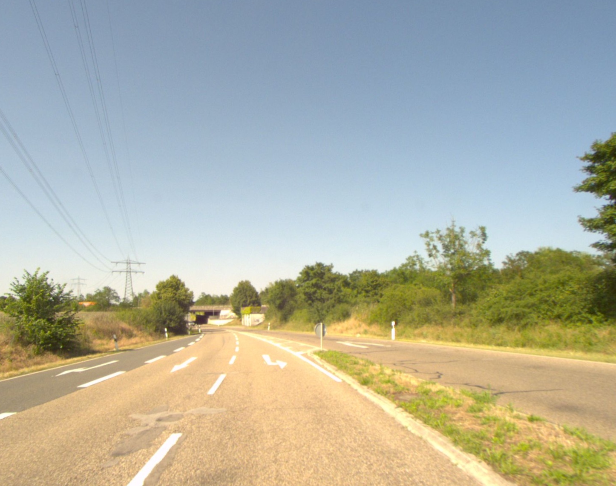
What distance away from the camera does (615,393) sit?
811 cm

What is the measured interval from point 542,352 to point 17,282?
24574 millimetres

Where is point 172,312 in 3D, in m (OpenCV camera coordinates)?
(-16.36, 8.17, 44.09)

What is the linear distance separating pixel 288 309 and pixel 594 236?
4920cm

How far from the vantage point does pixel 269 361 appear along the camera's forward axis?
14.9 metres

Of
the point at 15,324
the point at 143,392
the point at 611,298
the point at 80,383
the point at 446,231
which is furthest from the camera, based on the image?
the point at 446,231

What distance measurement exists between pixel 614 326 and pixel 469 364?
24.2ft

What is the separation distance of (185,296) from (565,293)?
46.5 metres

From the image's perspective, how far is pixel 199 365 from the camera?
13895 millimetres

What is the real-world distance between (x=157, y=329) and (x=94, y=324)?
12564 mm

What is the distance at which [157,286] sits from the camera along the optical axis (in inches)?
2147

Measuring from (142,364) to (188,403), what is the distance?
29.1 feet

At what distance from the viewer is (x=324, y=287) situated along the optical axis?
48.4 meters

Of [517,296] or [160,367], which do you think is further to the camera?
[517,296]

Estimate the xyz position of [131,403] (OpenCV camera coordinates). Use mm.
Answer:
(-3791, 3380, 7411)

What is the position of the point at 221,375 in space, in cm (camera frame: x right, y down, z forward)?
(-270, 407, 1123)

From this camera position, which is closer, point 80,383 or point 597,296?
point 80,383

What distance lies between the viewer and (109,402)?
7.64 m

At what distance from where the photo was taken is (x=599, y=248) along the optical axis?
14.8 meters

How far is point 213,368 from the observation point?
13026 millimetres

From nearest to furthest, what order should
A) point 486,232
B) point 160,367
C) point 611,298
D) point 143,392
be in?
point 143,392 → point 160,367 → point 611,298 → point 486,232

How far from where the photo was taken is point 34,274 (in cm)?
1966
